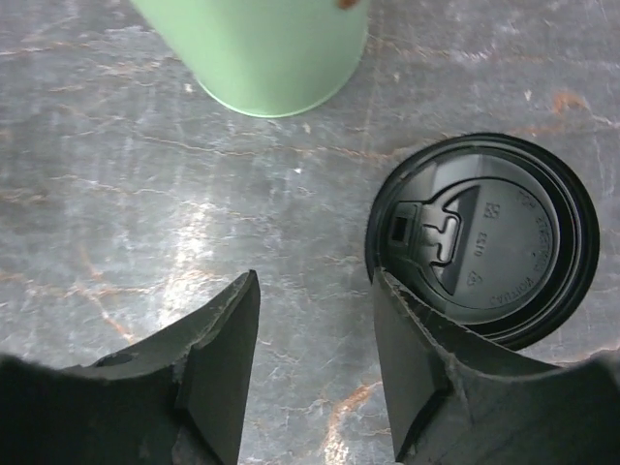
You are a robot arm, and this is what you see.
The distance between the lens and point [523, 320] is 172 mm.
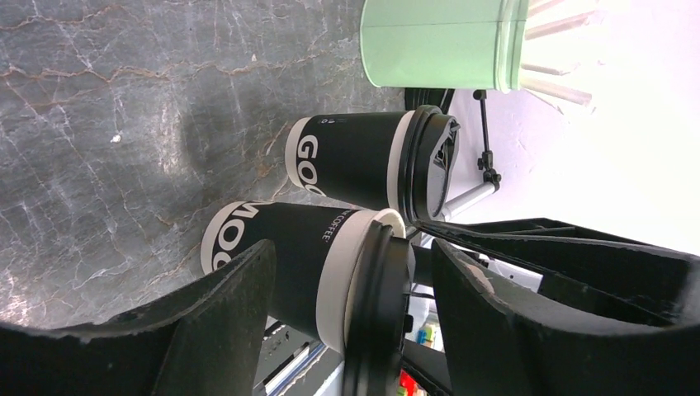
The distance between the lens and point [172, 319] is 67 mm.
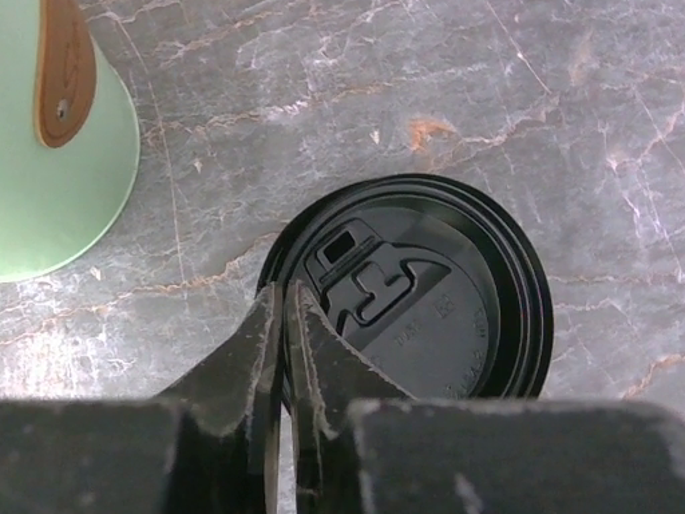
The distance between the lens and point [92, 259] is 216 mm.
